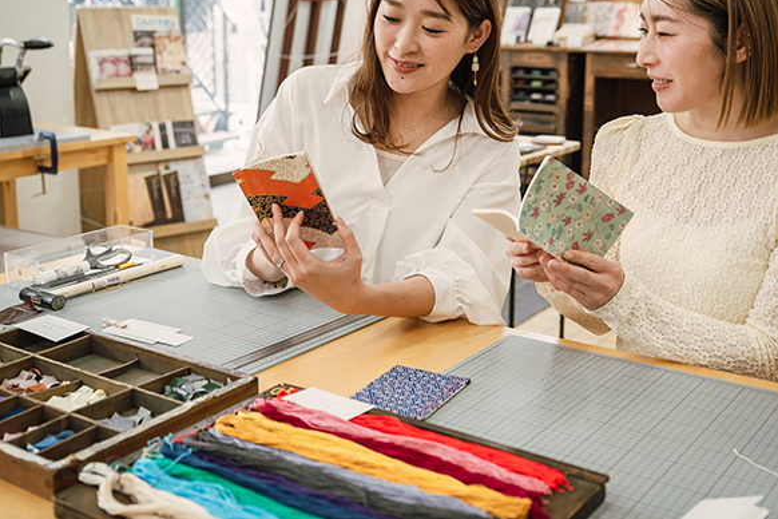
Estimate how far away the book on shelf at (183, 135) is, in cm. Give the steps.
Edges: (184, 120), (184, 146)
Real size: about 13.3 cm
Size in the image = 146 - 120 = 26 px
Focal length: about 830 px
Depth = focal length * real size / size in the image = 830 * 13.3 / 26 = 424.6 cm
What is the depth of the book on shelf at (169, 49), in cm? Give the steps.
Edges: (172, 29), (172, 74)
Real size: about 22.9 cm
Size in the image = 74 - 29 = 45 px
Depth = focal length * real size / size in the image = 830 * 22.9 / 45 = 422.4 cm
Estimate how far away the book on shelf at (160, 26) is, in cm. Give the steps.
Edges: (133, 30), (180, 31)
Real size: about 23.4 cm
Size in the image = sqrt((180 - 133)^2 + (31 - 30)^2) = 47 px
Depth = focal length * real size / size in the image = 830 * 23.4 / 47 = 413.2 cm
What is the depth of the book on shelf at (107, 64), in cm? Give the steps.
Edges: (89, 66), (131, 66)
Real size: about 19.7 cm
Size in the image = 131 - 89 = 42 px
Depth = focal length * real size / size in the image = 830 * 19.7 / 42 = 389.3 cm
